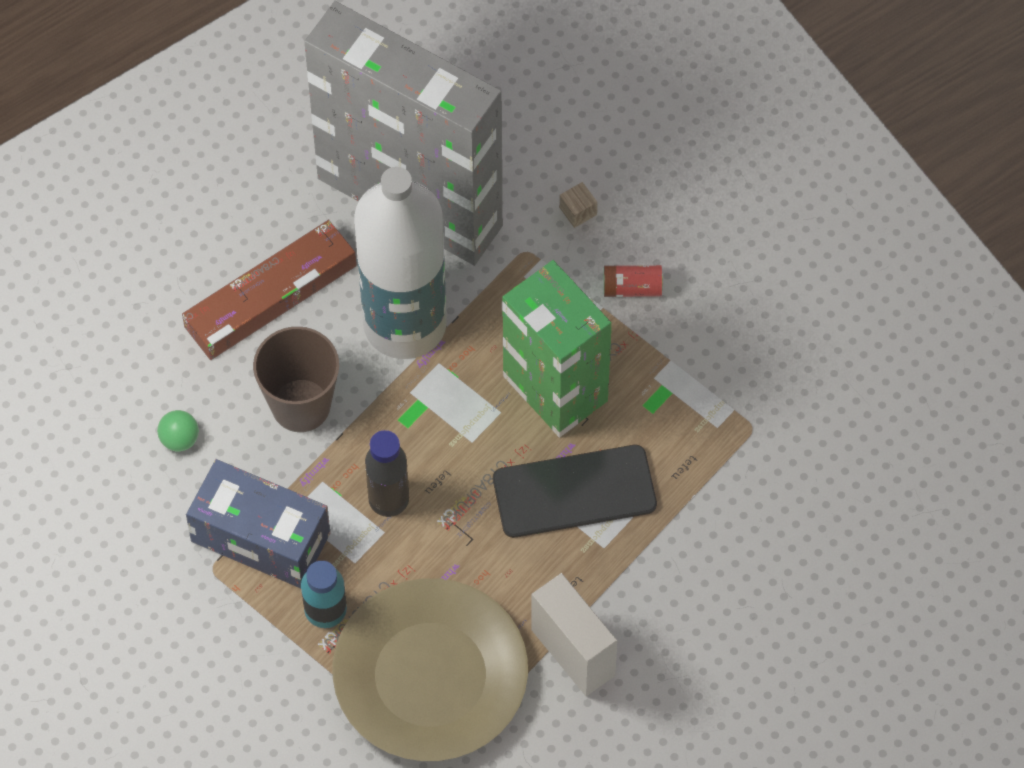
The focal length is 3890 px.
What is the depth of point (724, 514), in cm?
399.5
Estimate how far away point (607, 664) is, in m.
3.87
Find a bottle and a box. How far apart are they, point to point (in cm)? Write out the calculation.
Bottle: at (401, 266), depth ≈ 388.0 cm
Box: at (269, 289), depth ≈ 406.9 cm
Difference across the image ≈ 14.5 cm
Depth difference = 406.9 - 388.0 = 18.9 cm
Straight-line distance = √(difference across the image² + depth difference²) = √(14.5² + 18.9²) = 23.8 cm
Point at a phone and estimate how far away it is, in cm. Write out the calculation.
Position in the image: (574, 491)
Opposite edges: (498, 504), (650, 477)
Span in pixels = √((650 - 498)² + (504 - 477)²) = 154 px
True span ≈ 16.0 cm
Distance = focal length · true span / span in pixels = 3890 · 16.0 / 154 = 404.2 cm
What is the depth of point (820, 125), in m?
4.19
